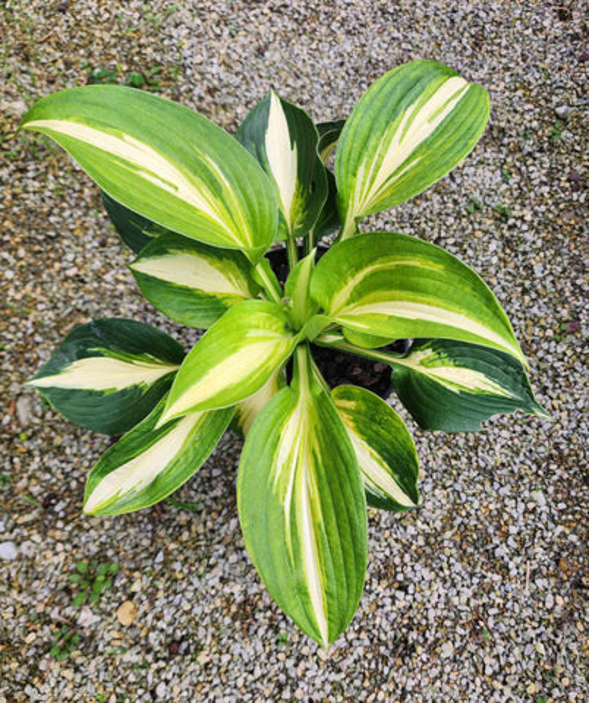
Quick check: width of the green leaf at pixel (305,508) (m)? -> about 0.087m
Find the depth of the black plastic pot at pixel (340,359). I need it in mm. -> about 752mm
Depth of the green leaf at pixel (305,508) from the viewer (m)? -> about 0.579m
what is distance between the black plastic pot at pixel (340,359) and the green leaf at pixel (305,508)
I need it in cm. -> about 20.5cm
